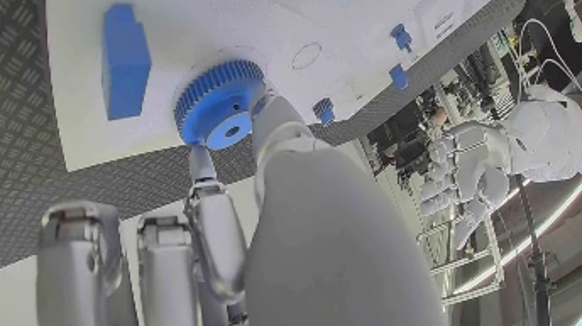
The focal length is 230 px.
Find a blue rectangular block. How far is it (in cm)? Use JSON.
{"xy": [126, 53], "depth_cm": 5.3}
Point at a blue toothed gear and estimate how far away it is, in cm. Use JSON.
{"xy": [215, 102], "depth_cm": 12.0}
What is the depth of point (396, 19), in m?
0.15
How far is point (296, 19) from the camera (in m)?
0.10
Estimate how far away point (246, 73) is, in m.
0.12
